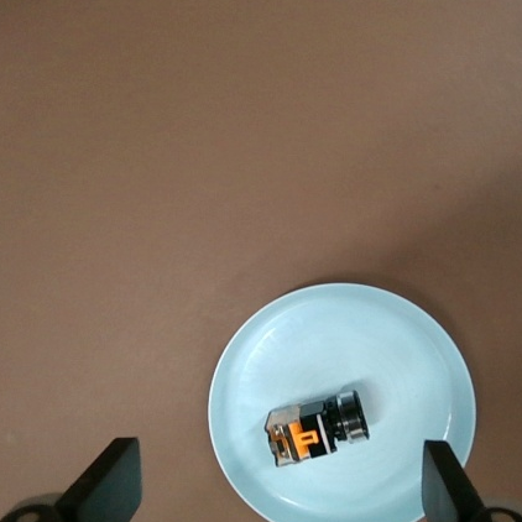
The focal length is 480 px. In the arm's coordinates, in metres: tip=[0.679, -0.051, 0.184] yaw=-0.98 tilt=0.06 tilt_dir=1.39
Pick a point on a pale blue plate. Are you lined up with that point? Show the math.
Pale blue plate: at (325, 340)
Going straight down, the gripper lands at: (309, 361)
Error right in the picture ≈ 0.011 m
Error up in the picture ≈ 0.015 m
Picture right, in the arm's axes = (cos(yaw), sin(yaw)) = (cos(-0.98), sin(-0.98)) = (0.557, -0.830)
Picture up, in the arm's axes = (-sin(yaw), cos(yaw)) = (0.830, 0.557)
Move = error right × picture right + error up × picture up = 0.011 × (0.557, -0.830) + 0.015 × (0.830, 0.557) = (0.019, -0.001) m
Goal = tip + move = (0.679, -0.051) + (0.019, -0.001) = (0.698, -0.052) m
Distance to move = √(0.019² + (-0.001)²) = 0.019 m
Lined up (within 0.02 m)? 0.019 < 0.02, so yes
